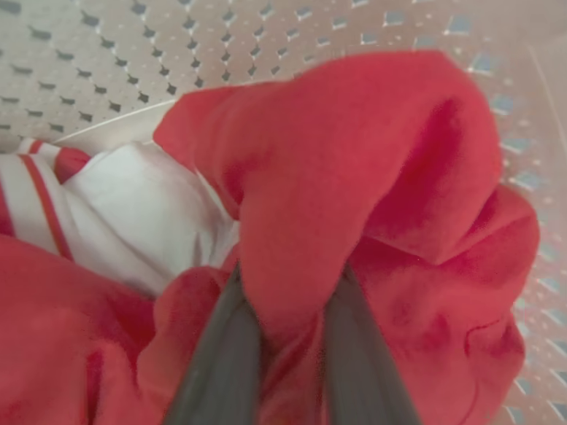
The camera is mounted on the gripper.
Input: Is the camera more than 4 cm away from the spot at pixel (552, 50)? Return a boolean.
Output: true
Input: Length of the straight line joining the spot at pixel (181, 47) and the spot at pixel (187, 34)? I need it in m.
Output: 0.008 m
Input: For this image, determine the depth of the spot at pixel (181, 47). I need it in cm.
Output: 12.1 cm
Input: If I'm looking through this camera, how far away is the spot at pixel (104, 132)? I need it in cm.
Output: 16.6 cm
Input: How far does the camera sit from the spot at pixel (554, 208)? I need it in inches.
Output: 4.4 in
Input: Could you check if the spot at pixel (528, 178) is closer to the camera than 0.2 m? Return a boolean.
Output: true
